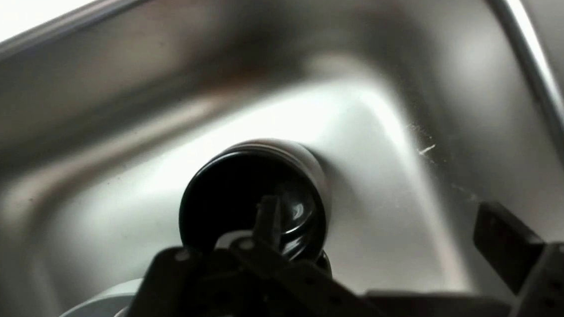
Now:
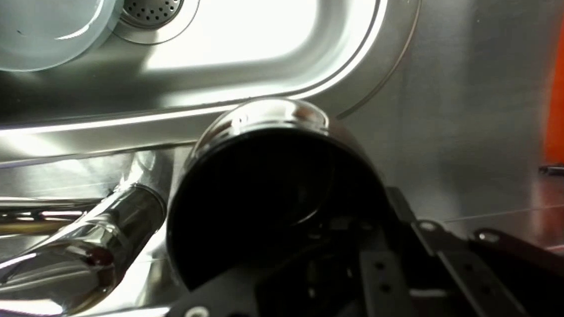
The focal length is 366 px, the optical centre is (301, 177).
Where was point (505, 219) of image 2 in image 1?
out of view
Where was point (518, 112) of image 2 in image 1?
out of view
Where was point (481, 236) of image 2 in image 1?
on the gripper
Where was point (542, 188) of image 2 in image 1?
out of view
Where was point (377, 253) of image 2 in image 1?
on the gripper
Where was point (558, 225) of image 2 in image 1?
out of view
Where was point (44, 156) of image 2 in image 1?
out of view
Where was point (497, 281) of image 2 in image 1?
on the gripper
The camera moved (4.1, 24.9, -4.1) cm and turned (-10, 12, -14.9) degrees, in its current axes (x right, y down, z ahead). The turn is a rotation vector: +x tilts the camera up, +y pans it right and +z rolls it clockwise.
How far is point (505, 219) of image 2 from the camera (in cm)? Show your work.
Match in image 1: out of view, so can't triangulate
Depth by eye: about 37.8 cm
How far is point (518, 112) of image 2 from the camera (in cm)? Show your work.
Match in image 1: out of view, so can't triangulate
Depth by eye: about 35.6 cm
